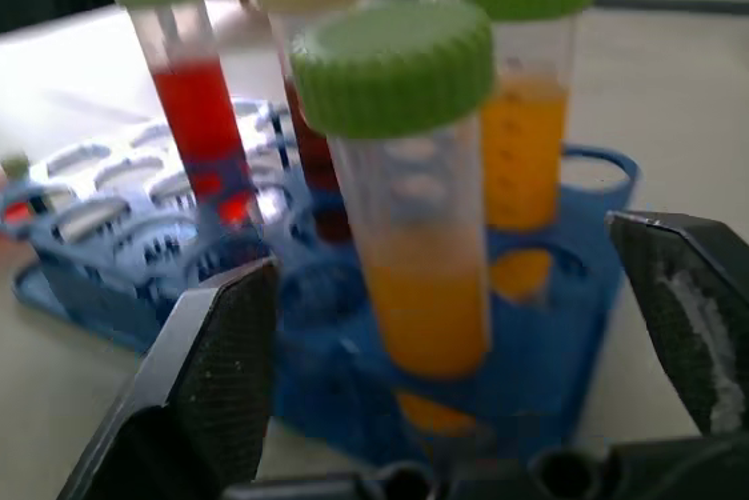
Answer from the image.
Question: Is the green cap at (392, 68) small enough across to fit a 7.1 centimeters opening? (yes/no)
Answer: yes

Question: distance camera the green cap at (392, 68)
Answer in centimetres. A rough figure will do.
Answer: 8 centimeters

